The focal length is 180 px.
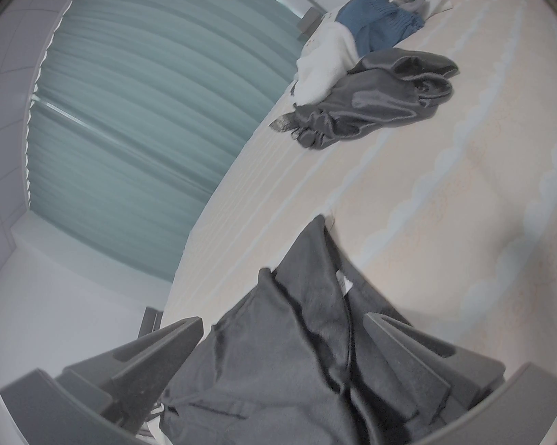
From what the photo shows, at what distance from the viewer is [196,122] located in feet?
4.207

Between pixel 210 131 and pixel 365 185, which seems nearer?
pixel 365 185

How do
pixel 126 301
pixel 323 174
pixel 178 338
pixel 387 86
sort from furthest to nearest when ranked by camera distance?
1. pixel 126 301
2. pixel 323 174
3. pixel 387 86
4. pixel 178 338

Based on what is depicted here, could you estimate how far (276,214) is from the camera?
27.4 centimetres

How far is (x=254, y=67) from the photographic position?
1.127 metres

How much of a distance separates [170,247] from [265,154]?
194.4 cm

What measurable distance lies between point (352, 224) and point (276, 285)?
96mm

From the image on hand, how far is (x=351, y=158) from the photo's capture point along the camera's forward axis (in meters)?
0.190

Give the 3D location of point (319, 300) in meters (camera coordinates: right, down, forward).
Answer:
(0.032, 0.061, 0.129)

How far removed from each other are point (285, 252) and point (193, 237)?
1.048 metres

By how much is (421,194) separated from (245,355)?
8.53 inches

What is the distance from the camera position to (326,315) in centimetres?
11.8

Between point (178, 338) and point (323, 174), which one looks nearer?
point (178, 338)

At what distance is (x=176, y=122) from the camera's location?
4.074 ft

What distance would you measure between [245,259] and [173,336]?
232 mm

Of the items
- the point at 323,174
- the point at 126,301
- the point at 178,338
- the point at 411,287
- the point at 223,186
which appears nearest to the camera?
the point at 178,338

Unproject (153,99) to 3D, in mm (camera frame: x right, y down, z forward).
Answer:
(-1003, -1009, 1078)

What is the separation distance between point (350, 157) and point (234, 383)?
0.932 ft

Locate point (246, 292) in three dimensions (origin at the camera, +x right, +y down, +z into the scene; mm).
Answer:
(-45, 99, 238)

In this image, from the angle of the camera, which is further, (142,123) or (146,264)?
(146,264)

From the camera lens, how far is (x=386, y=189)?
135 mm

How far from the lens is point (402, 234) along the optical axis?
0.108m

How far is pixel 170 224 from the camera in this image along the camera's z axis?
5.751 feet
